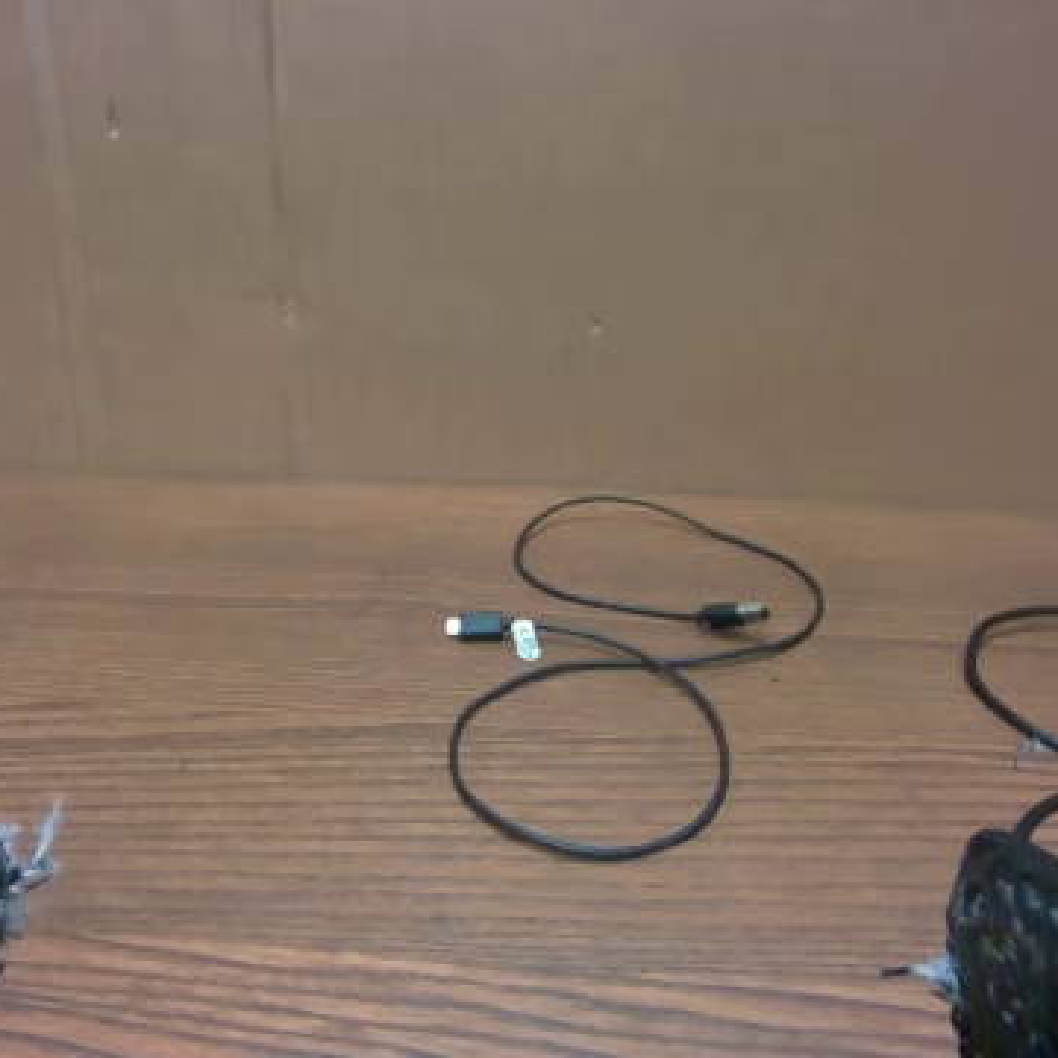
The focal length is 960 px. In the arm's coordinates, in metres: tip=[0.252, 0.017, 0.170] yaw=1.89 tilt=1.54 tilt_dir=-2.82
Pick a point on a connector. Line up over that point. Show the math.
Connector: at (724, 615)
Going straight down, the gripper lands: below the picture
Offset right in the picture ≈ 0.112 m
Offset up in the picture ≈ 0.333 m
Picture right, in the arm's axes = (cos(yaw), sin(yaw)) = (cos(1.89), sin(1.89)) = (-0.314, 0.949)
Picture up, in the arm's axes = (-sin(yaw), cos(yaw)) = (-0.949, -0.314)
Move = offset right × picture right + offset up × picture up = 0.112 × (-0.314, 0.949) + 0.333 × (-0.949, -0.314) = (-0.351, 0.002) m
Target = tip + move = (0.252, 0.017) + (-0.351, 0.002) = (-0.099, 0.019) m
Distance to move = √((-0.351)² + 0.002²) = 0.351 m
Lined up before moving (within 0.02 m)? 0.351 ≥ 0.02, so no
